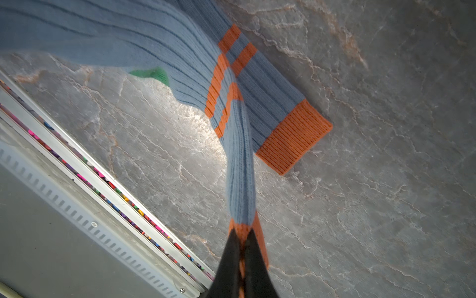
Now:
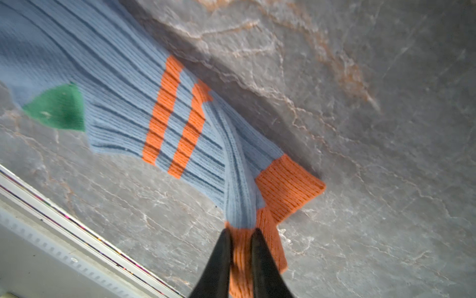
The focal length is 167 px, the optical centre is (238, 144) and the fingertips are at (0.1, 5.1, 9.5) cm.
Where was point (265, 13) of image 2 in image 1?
[299, 0]
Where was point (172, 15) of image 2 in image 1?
out of view
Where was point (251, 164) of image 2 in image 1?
[280, 108]
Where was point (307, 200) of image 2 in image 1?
[319, 137]
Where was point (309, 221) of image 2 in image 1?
[317, 162]
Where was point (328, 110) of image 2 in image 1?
[335, 67]
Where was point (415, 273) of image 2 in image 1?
[396, 208]
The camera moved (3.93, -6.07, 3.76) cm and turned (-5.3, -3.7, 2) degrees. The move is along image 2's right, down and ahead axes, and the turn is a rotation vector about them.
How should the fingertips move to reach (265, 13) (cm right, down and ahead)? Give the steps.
In image 1: (299, 0)
Lens distortion: small, but non-square pixels can throw off triangulation
Estimated depth ≈ 8.2 cm
Right of the camera ≈ 1.3 cm
Down from the camera ≈ -6.0 cm
Offset = (right, down, depth) - fingertips = (1.3, -6.0, 8.2) - (0.1, 5.1, 9.5) = (1.2, -11.1, -1.3) cm
Is that point where the fingertips would close? no
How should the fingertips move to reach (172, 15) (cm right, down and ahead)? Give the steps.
In image 1: out of view, so can't triangulate
Estimated depth ≈ 8.9 cm
Right of the camera ≈ -3.5 cm
Down from the camera ≈ -6.4 cm
Offset = (right, down, depth) - fingertips = (-3.5, -6.4, 8.9) - (0.1, 5.1, 9.5) = (-3.6, -11.5, -0.6) cm
Is that point where the fingertips would close? no
